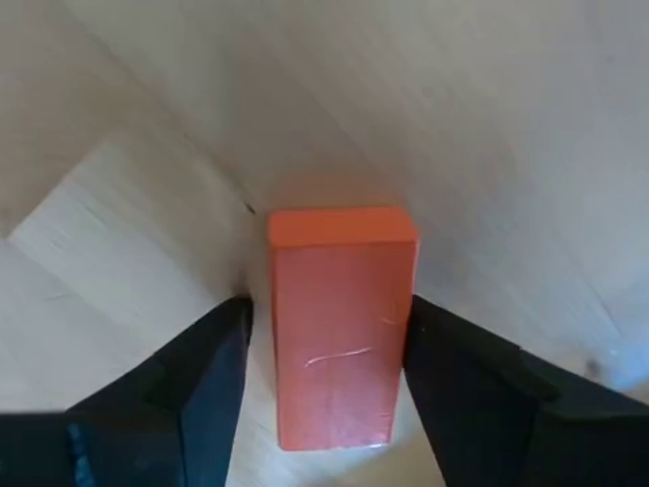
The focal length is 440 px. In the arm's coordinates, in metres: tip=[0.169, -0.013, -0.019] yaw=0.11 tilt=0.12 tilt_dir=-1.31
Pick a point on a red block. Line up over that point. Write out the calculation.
Red block: at (338, 322)
Spot straight below the gripper: (324, 317)
Error right in the image ~ 0.000 m
Error up in the image ~ 0.012 m
Image right, in the arm's axes = (cos(yaw), sin(yaw)) = (cos(0.11), sin(0.11)) = (0.994, 0.110)
Image up, in the arm's axes = (-sin(yaw), cos(yaw)) = (-0.110, 0.994)
Move = error right * image right + error up * image up = 0.000 * (0.994, 0.110) + 0.012 * (-0.110, 0.994) = (-0.001, 0.012) m
Goal = tip + move = (0.169, -0.013) + (-0.001, 0.012) = (0.168, -0.001) m
Length of the move = sqrt((-0.001)**2 + 0.012**2) = 0.012 m
Lined up to begin with (within 0.02 m)? 0.012 < 0.02, so yes
